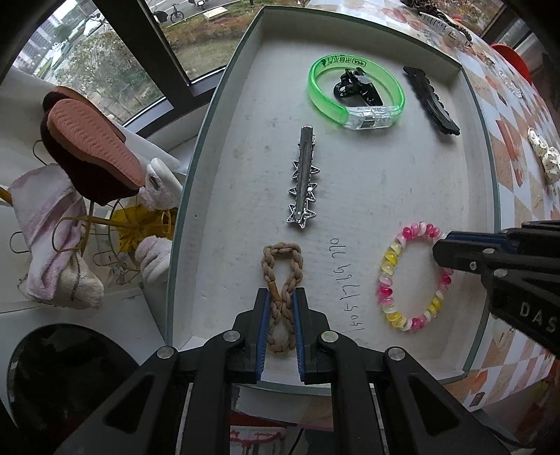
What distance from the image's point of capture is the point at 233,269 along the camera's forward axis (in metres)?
0.131

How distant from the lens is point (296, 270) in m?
0.127

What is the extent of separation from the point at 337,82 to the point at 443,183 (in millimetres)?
116

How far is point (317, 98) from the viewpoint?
12.4 centimetres

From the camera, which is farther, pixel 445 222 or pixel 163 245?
pixel 163 245

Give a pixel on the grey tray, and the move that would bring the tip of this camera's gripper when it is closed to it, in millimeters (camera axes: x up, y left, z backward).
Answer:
(217, 104), offset (116, 39, 22)

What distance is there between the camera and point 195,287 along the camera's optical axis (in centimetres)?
13.1

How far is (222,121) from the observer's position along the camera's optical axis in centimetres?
12.1

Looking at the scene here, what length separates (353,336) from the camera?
0.127m

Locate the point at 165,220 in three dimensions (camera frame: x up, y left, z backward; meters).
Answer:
(0.058, 0.361, -0.596)

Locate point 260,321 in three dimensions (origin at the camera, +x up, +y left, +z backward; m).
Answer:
(-0.036, 0.010, -0.090)

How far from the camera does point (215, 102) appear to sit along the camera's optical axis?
106 mm

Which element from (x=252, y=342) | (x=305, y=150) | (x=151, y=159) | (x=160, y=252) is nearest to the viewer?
(x=252, y=342)

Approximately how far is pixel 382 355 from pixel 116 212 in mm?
796

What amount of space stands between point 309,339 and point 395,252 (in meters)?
0.083

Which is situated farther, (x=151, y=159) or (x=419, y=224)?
(x=151, y=159)

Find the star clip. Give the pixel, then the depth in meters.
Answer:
[302,174], 0.126 meters

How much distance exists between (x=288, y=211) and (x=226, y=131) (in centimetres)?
7.2

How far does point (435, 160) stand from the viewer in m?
0.132
